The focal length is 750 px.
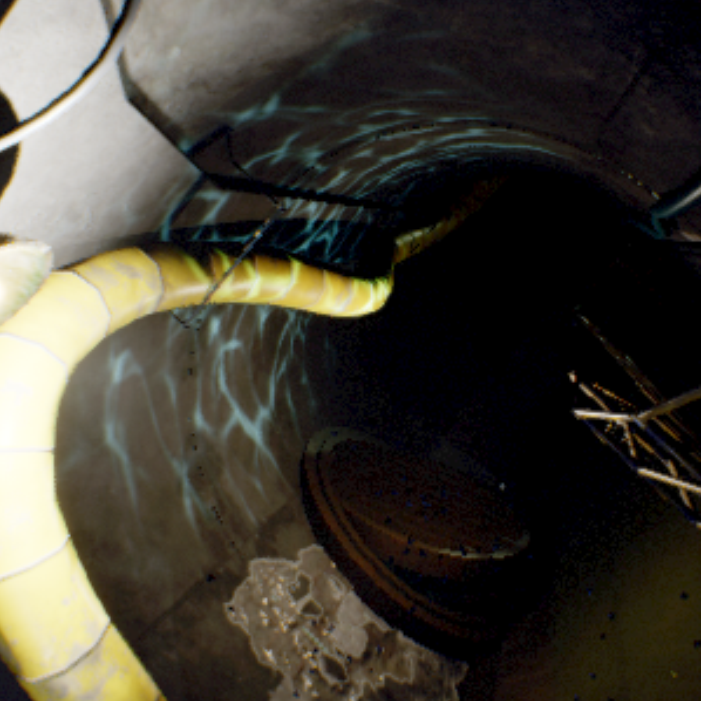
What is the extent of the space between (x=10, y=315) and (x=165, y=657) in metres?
3.31

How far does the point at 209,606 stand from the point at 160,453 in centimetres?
122

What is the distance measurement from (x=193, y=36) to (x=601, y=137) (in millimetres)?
2285

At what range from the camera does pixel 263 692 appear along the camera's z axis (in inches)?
224

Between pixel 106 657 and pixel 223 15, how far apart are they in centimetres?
290

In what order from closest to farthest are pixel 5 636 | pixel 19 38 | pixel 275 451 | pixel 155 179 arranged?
pixel 19 38, pixel 5 636, pixel 155 179, pixel 275 451

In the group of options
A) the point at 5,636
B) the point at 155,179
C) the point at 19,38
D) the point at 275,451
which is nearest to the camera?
the point at 19,38

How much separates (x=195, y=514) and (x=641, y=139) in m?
4.46

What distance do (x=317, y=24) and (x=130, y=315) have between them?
5.97ft

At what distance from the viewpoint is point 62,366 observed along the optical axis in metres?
3.68

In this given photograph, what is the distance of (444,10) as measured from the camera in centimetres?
342

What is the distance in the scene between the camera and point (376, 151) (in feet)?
20.5

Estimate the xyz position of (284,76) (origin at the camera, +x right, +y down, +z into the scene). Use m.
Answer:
(-0.32, -1.45, 3.99)

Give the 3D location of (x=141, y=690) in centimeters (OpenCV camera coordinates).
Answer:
(-95, 160, 376)

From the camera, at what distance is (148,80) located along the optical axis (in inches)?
139

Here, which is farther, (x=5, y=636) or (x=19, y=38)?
(x=5, y=636)

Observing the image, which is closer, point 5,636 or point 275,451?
point 5,636

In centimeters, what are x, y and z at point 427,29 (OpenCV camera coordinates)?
(40, -158, 361)

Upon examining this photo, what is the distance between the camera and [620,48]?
3268 millimetres

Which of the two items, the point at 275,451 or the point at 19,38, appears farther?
the point at 275,451

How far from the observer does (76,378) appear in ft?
16.6

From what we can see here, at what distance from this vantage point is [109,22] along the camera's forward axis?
3.06m

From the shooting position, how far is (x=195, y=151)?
4.40 metres
